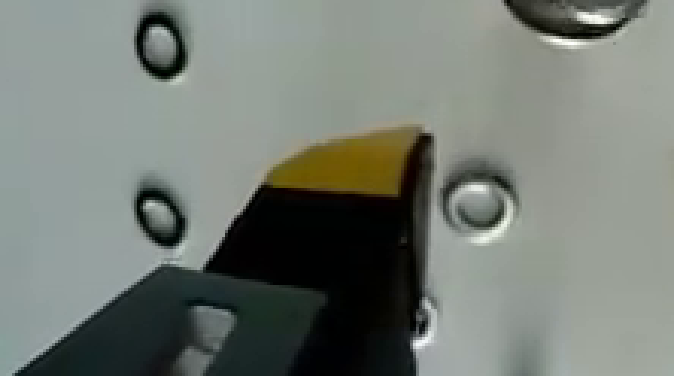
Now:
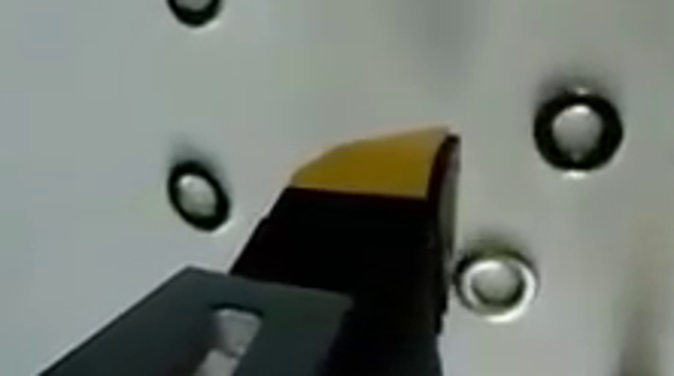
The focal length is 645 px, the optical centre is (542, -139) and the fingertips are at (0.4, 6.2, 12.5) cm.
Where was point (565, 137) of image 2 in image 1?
[465, 207]
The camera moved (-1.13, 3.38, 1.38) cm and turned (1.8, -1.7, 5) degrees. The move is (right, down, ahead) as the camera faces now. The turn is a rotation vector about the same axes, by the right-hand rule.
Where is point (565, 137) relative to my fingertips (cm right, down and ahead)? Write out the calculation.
Match in image 1: (465, 207)
Lens distortion: too large to triangulate
Estimated depth ≈ 12.9 cm
Right of the camera ≈ 0.5 cm
Down from the camera ≈ 5.9 cm
Offset = (right, down, depth) - fingertips = (0.5, 5.9, 12.9) - (0.4, 6.2, 12.5) = (0.1, -0.3, 0.4) cm
Would closing now pinch that exact spot? yes
